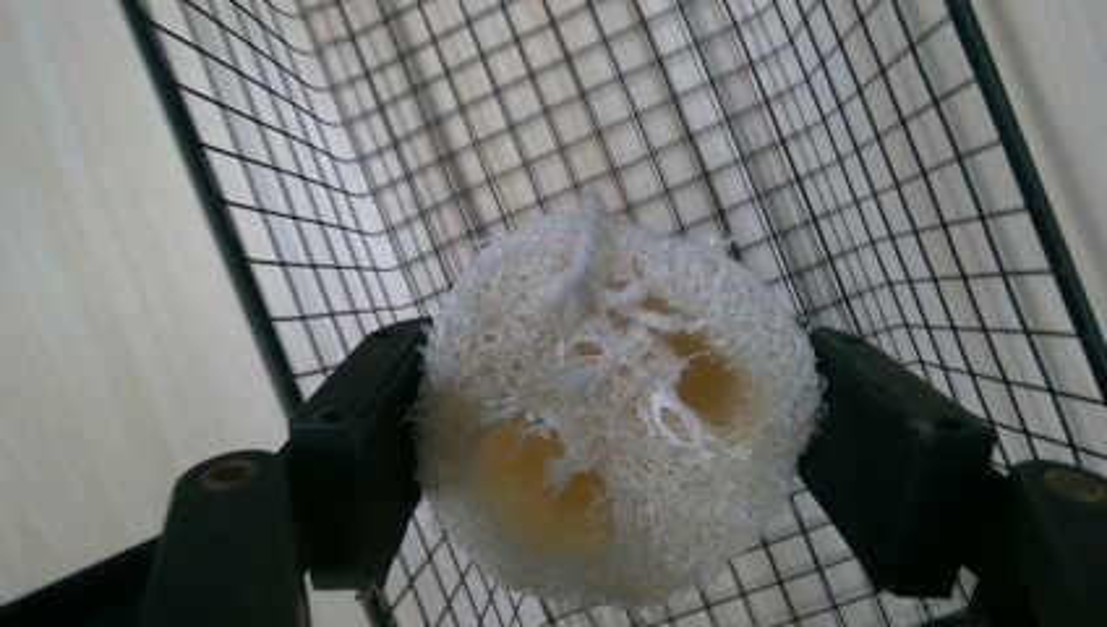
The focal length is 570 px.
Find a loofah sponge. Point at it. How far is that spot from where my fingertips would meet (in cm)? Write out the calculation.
Where the fingertips would meet: at (597, 346), depth ≈ 11.2 cm
Loofah sponge: at (620, 401), depth ≈ 7.0 cm
Forward = object depth − fingertip depth = 7.0 − 11.2 = -4.2 cm
Right of the fingertips ≈ -0.1 cm
Down from the fingertips ≈ 0.4 cm
Total distance = √(forward² + right² + down²) = √((-4.2)² + (-0.1)² + 0.4²) = 4.2 cm
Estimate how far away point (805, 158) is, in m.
0.176
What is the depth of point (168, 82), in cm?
11.4
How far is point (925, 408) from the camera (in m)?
0.068
